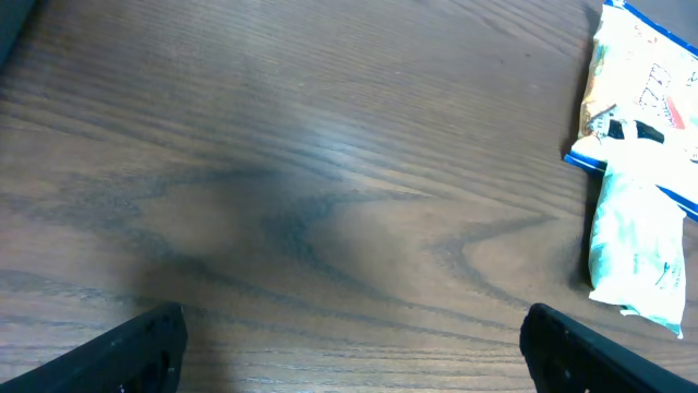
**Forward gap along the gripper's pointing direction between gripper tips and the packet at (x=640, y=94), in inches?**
Close to 10.5in.

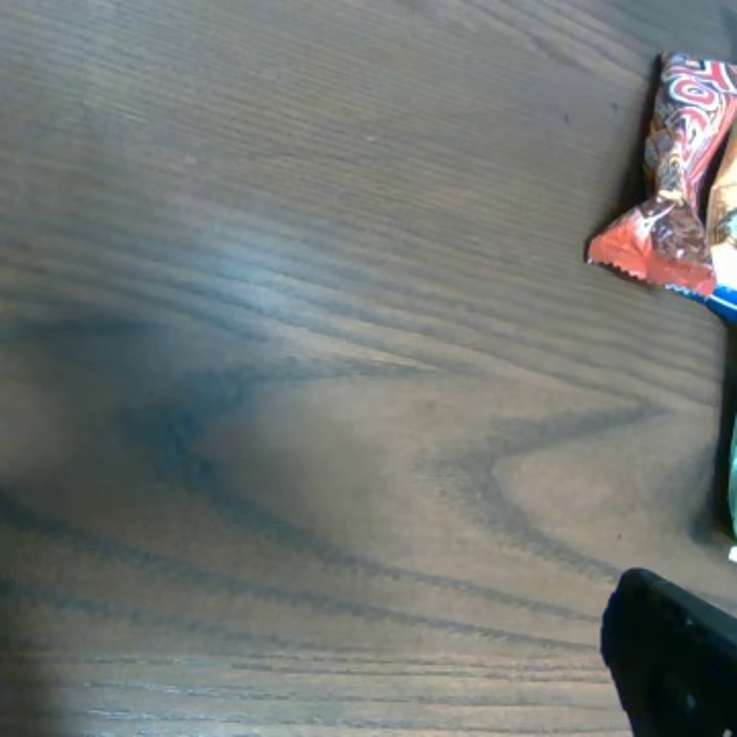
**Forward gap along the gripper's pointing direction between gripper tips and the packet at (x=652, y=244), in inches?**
Close to 8.3in.

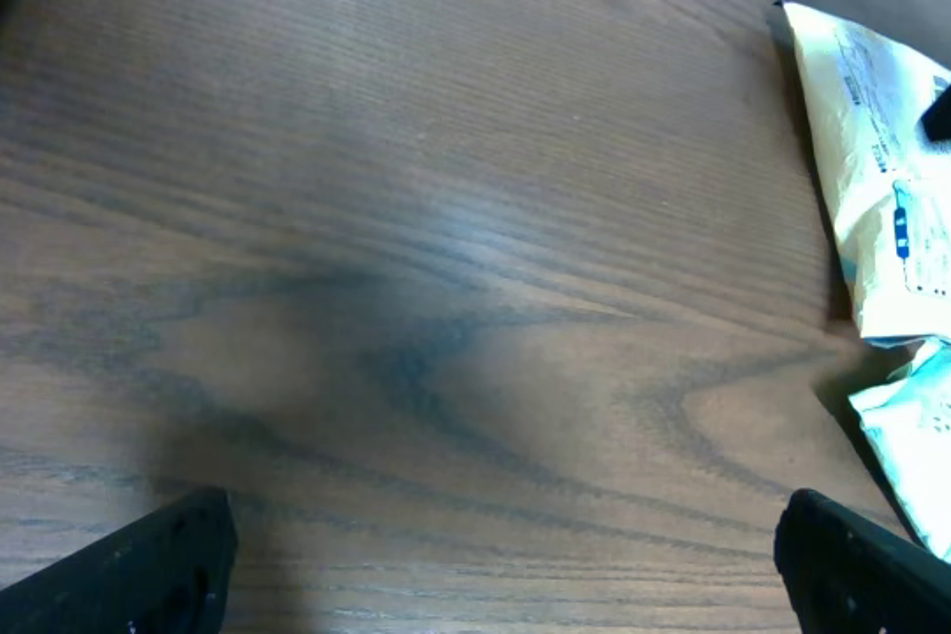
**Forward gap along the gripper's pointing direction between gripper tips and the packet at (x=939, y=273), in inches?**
Close to 7.7in.

